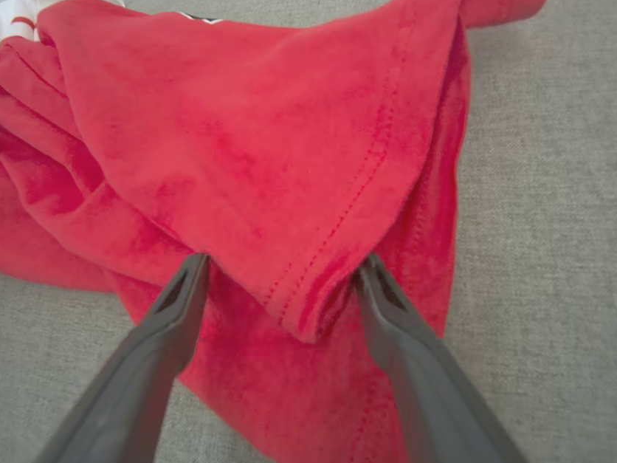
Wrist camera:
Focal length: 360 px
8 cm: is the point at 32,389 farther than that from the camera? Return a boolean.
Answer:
True
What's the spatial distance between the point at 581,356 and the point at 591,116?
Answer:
Around 8.5 cm.
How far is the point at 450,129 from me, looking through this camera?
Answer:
Around 12.8 cm.
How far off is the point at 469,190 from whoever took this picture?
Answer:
Around 12.8 cm.
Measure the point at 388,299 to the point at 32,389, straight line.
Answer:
Around 15.5 cm.
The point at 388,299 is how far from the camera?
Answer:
Around 9.3 cm.
